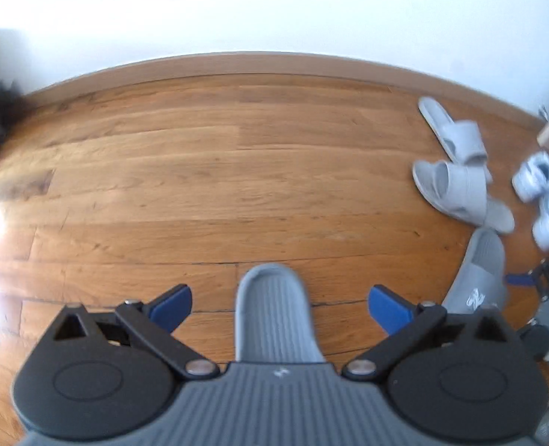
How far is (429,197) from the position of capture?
0.389 meters

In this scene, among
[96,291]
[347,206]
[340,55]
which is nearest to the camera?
[96,291]

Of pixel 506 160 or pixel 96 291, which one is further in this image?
pixel 506 160

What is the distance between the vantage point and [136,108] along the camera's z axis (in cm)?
46.4

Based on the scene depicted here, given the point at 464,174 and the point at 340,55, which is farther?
the point at 340,55

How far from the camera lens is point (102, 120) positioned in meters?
0.447

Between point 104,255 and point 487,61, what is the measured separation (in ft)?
3.259

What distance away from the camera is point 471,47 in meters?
0.467

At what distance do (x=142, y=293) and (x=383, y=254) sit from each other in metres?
0.329

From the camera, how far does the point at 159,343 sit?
0.069 metres

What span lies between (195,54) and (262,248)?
500 millimetres

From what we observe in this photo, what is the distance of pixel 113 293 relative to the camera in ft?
1.001

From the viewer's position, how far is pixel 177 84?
1.657 feet

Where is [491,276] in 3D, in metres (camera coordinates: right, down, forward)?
(0.312, 0.079, 0.296)

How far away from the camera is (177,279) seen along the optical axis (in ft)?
1.061

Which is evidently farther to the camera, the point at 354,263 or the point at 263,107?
the point at 263,107

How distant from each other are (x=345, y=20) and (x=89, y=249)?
664 mm

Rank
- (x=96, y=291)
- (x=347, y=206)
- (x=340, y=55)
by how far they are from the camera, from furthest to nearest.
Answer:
(x=340, y=55)
(x=347, y=206)
(x=96, y=291)

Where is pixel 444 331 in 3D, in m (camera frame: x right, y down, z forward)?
(0.058, 0.038, 0.076)

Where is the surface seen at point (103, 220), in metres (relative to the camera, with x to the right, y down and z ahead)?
(-0.256, -0.003, 0.349)

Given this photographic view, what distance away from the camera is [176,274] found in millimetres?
326

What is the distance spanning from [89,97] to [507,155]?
106.3cm

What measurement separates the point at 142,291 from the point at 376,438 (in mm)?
337
